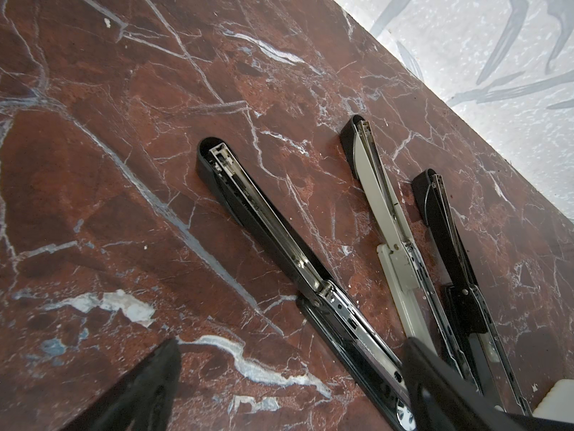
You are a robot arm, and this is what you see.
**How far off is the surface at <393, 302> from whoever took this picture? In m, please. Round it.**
0.25 m

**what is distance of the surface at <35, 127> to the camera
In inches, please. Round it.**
6 in

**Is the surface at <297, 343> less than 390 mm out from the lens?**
yes

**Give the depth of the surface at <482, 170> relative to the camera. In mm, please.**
436 mm

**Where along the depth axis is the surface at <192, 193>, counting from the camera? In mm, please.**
192 mm

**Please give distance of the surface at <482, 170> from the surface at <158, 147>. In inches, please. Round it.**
21 in

